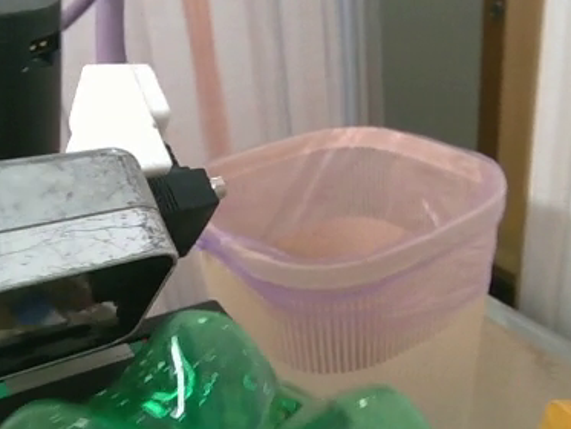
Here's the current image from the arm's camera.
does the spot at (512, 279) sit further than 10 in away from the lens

Yes

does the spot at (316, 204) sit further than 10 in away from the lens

Yes

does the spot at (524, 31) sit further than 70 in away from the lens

No

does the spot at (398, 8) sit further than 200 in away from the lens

No

